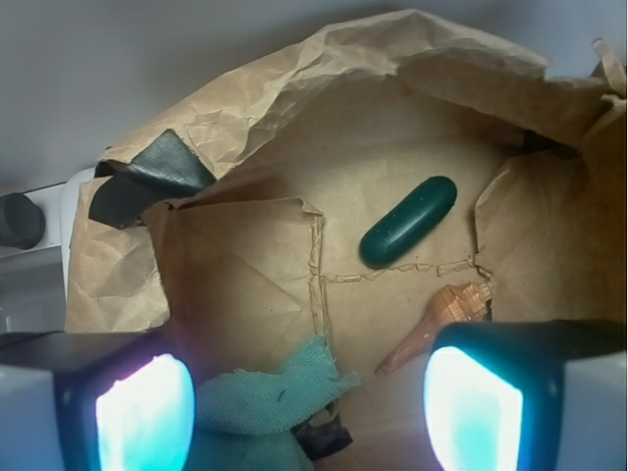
In this image, which is closer: the spot at pixel [384, 73] or the spot at pixel [110, 244]? the spot at pixel [110, 244]
What's the camera's distance to the spot at pixel [205, 278]? 211 millimetres
How far is the spot at pixel [398, 340] to the spot at pixel [235, 226]? 127 millimetres
How far off is the spot at pixel [607, 194] from whoever took this picture? 161 millimetres
Guess how far the spot at pixel [235, 226] is from the lens. 210 millimetres
what's the real distance the spot at pixel [607, 194] to the spot at pixel [384, 73] 145 millimetres
Guess how far the spot at pixel [398, 340] is from the lens. 203 millimetres
